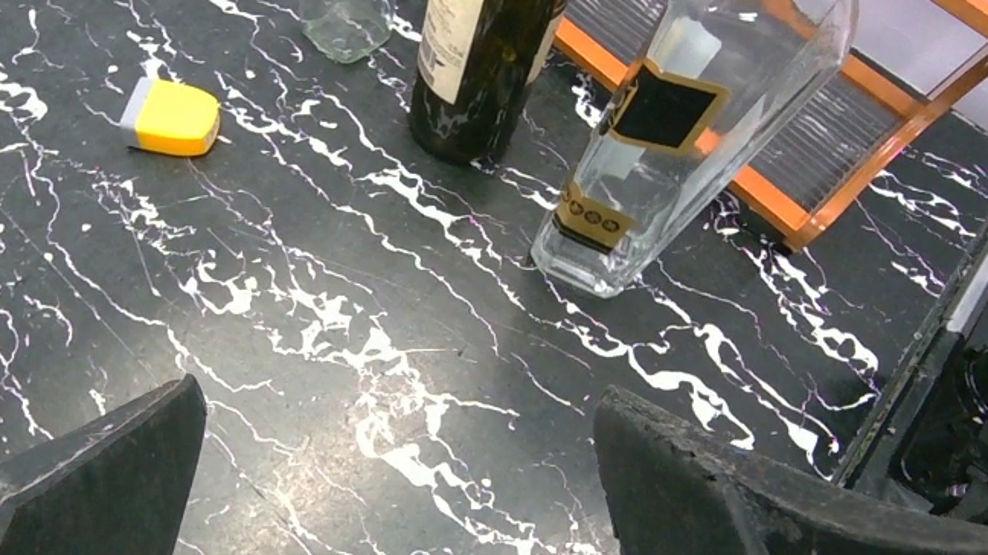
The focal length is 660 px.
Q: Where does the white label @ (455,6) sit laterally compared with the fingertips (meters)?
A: right by 0.029m
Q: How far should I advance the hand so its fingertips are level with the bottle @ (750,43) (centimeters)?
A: about 16.2cm
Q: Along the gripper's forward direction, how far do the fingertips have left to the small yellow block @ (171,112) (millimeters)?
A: about 275mm
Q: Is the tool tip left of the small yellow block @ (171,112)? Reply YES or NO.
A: NO
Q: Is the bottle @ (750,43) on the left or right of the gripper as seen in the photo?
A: right
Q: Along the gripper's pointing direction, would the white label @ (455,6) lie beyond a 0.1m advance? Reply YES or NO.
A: YES
